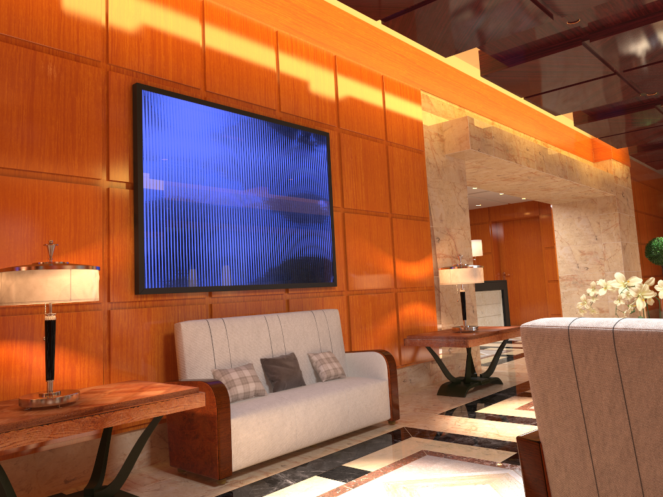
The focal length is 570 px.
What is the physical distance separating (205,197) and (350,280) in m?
1.83

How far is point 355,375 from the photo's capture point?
479cm

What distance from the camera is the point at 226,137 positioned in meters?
4.49

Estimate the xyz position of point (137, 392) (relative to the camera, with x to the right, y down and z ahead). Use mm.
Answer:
(-1030, 887, 3048)

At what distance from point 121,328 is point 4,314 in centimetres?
71

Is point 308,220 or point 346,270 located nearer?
point 308,220

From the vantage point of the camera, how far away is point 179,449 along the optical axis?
3548 mm

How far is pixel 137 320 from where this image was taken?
381 centimetres

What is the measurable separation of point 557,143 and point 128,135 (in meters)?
8.54

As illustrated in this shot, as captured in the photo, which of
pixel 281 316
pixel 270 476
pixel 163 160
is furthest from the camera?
pixel 281 316

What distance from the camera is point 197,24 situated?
14.7 feet

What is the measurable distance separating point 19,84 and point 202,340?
6.39ft

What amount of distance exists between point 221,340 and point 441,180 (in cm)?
406

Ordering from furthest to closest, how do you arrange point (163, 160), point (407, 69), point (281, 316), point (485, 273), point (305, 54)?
1. point (485, 273)
2. point (407, 69)
3. point (305, 54)
4. point (281, 316)
5. point (163, 160)

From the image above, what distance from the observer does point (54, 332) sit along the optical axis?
111 inches

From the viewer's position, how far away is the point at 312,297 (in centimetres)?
513

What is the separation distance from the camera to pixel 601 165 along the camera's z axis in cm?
1186

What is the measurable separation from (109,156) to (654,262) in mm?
12843

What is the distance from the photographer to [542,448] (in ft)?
6.07

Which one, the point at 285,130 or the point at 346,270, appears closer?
the point at 285,130

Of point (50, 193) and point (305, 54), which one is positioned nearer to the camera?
point (50, 193)

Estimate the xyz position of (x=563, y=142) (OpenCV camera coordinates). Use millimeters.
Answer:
(4309, -1551, 10651)

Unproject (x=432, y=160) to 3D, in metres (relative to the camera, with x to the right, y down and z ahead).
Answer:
(1.23, -0.79, 7.02)
